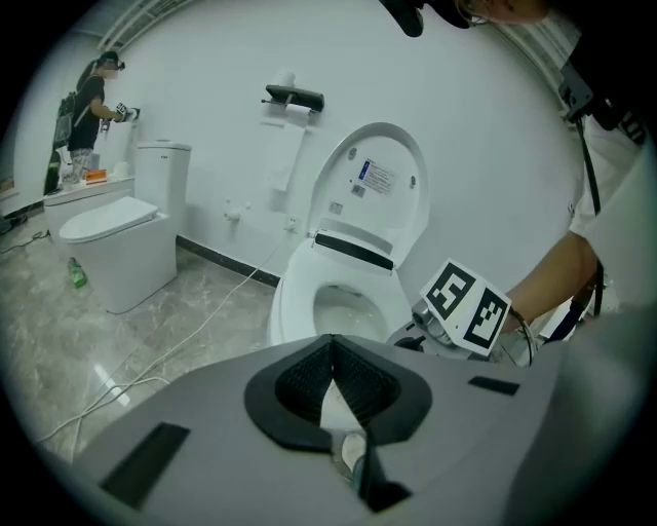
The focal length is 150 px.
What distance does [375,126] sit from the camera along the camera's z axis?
0.463m

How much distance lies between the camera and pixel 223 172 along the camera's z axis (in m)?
0.712

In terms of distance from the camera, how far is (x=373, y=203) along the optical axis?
1.815 ft

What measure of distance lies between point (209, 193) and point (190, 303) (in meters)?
0.647

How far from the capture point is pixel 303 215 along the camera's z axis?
2.555 feet

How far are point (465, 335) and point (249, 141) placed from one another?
1.032 m

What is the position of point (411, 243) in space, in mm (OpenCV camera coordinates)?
(311, -68, 543)

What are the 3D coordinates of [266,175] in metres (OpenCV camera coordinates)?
(-0.324, -0.451, 0.711)

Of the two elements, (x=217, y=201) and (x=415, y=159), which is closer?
(x=415, y=159)

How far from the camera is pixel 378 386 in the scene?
0.206ft

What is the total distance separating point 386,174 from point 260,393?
669 mm

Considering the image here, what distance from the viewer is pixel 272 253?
2.889 ft

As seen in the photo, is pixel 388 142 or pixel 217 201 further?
pixel 217 201

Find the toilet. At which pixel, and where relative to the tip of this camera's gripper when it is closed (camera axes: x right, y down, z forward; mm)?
[339, 277], offset (24, -5, 356)

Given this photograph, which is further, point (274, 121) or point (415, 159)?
point (274, 121)

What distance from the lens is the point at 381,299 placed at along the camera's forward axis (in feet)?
1.490

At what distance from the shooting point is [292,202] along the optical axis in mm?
758

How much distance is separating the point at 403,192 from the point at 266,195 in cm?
66.5
